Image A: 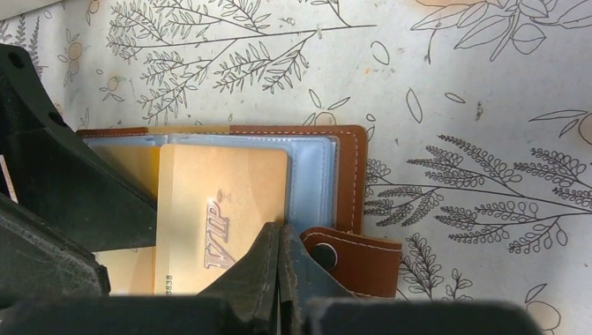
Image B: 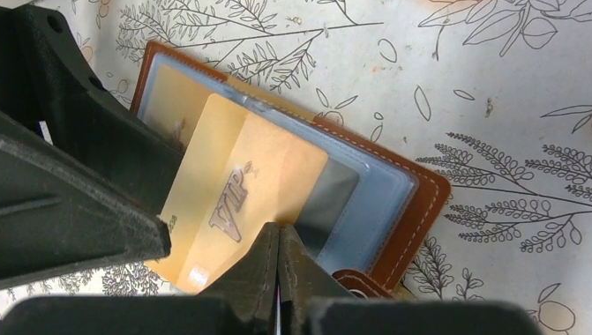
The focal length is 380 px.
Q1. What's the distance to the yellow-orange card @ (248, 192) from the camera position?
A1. Approximately 15.4 cm.

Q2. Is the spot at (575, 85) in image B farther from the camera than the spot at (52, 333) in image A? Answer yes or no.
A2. Yes.

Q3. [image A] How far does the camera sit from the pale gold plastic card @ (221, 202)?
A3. Approximately 15.3 cm.

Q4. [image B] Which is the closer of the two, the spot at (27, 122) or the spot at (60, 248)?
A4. The spot at (60, 248).

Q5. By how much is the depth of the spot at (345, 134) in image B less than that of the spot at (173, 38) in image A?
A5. 4.3 cm.

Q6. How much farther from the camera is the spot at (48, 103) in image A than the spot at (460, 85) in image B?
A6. 4.2 cm.

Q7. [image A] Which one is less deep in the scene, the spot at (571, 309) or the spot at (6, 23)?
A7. The spot at (571, 309).

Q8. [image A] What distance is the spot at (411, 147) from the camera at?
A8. Approximately 14.1 cm.

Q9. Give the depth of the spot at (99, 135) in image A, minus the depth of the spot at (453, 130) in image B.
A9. 6.7 cm.

